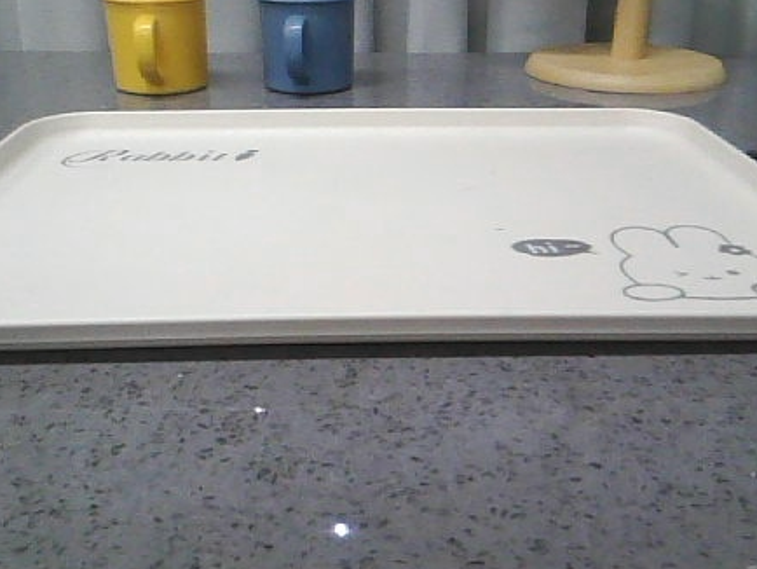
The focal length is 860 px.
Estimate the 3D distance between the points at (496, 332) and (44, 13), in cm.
64.4
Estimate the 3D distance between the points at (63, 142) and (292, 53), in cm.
16.9
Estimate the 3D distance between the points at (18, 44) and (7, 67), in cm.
2.6
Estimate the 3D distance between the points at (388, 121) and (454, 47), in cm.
29.7
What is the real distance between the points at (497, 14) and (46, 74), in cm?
41.6
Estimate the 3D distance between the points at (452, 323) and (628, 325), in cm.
5.5
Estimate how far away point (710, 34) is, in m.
0.823
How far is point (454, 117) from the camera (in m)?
0.508
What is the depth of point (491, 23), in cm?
79.9
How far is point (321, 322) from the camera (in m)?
0.267
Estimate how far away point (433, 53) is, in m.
0.774
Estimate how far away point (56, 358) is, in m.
0.273
